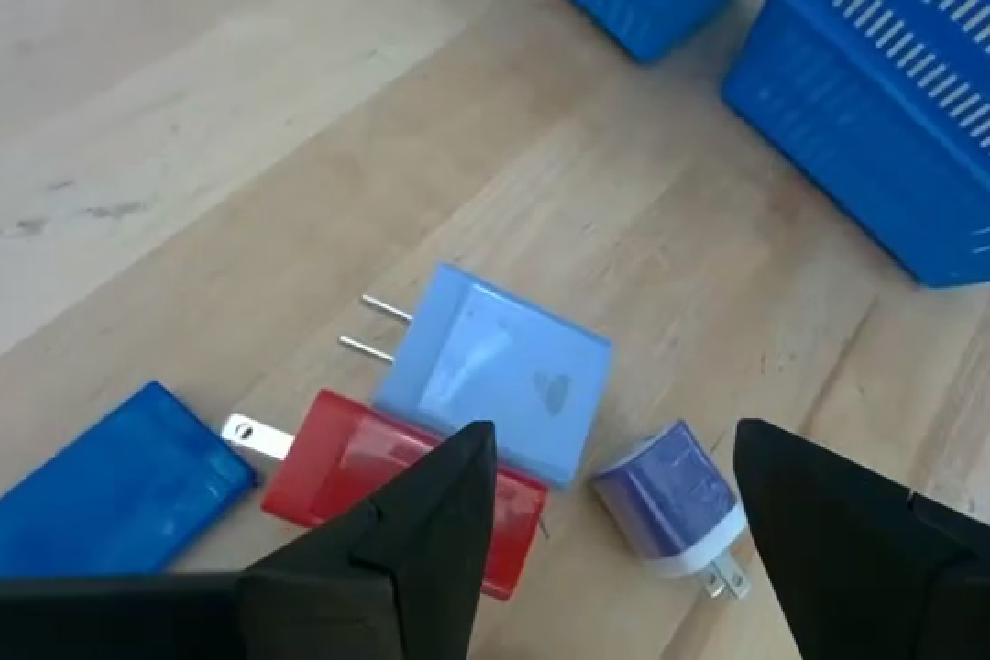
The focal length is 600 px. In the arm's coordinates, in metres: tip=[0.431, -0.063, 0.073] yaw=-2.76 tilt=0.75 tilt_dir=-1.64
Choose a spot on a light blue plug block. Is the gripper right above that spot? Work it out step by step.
Light blue plug block: at (490, 358)
Where the gripper would land: (530, 464)
Gap right in the picture ≈ -0.011 m
Gap up in the picture ≈ 0.027 m
Picture right, in the arm's axes = (cos(yaw), sin(yaw)) = (cos(-2.76), sin(-2.76)) = (-0.928, -0.372)
Picture up, in the arm's axes = (-sin(yaw), cos(yaw)) = (0.372, -0.928)
Move = gap right × picture right + gap up × picture up = -0.011 × (-0.928, -0.372) + 0.027 × (0.372, -0.928) = (0.020, -0.021) m
Goal = tip + move = (0.431, -0.063) + (0.020, -0.021) = (0.451, -0.084) m
Length of the move = √(0.020² + (-0.021)²) = 0.029 m
Lined up (within 0.02 m)? 0.029 ≥ 0.02, so no
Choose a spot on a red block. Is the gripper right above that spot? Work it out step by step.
Red block: at (354, 457)
Where the gripper would land: (530, 464)
Gap right in the picture ≈ -0.042 m
Gap up in the picture ≈ 0.000 m
Picture right, in the arm's axes = (cos(yaw), sin(yaw)) = (cos(-2.76), sin(-2.76)) = (-0.928, -0.372)
Picture up, in the arm's axes = (-sin(yaw), cos(yaw)) = (0.372, -0.928)
Move = gap right × picture right + gap up × picture up = -0.042 × (-0.928, -0.372) + 0.000 × (0.372, -0.928) = (0.039, 0.016) m
Goal = tip + move = (0.431, -0.063) + (0.039, 0.016) = (0.470, -0.047) m
Length of the move = √(0.039² + 0.016²) = 0.042 m
Lined up (within 0.02 m)? 0.042 ≥ 0.02, so no
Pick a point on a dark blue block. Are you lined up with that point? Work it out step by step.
Dark blue block: at (103, 495)
Where the gripper would land: (530, 464)
Gap right in the picture ≈ -0.094 m
Gap up in the picture ≈ -0.009 m
Picture right, in the arm's axes = (cos(yaw), sin(yaw)) = (cos(-2.76), sin(-2.76)) = (-0.928, -0.372)
Picture up, in the arm's axes = (-sin(yaw), cos(yaw)) = (0.372, -0.928)
Move = gap right × picture right + gap up × picture up = -0.094 × (-0.928, -0.372) + (-0.009) × (0.372, -0.928) = (0.084, 0.043) m
Goal = tip + move = (0.431, -0.063) + (0.084, 0.043) = (0.515, -0.020) m
Length of the move = √(0.084² + 0.043²) = 0.094 m
Lined up (within 0.02 m)? 0.094 ≥ 0.02, so no
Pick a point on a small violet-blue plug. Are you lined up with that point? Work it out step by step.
Small violet-blue plug: at (673, 505)
Where the gripper would land: (530, 464)
Gap right in the picture ≈ 0.040 m
Gap up in the picture ≈ -0.010 m
Picture right, in the arm's axes = (cos(yaw), sin(yaw)) = (cos(-2.76), sin(-2.76)) = (-0.928, -0.372)
Picture up, in the arm's axes = (-sin(yaw), cos(yaw)) = (0.372, -0.928)
Move = gap right × picture right + gap up × picture up = 0.040 × (-0.928, -0.372) + (-0.010) × (0.372, -0.928) = (-0.041, -0.006) m
Goal = tip + move = (0.431, -0.063) + (-0.041, -0.006) = (0.390, -0.069) m
Length of the move = √((-0.041)² + (-0.006)²) = 0.041 m
Lined up (within 0.02 m)? 0.041 ≥ 0.02, so no
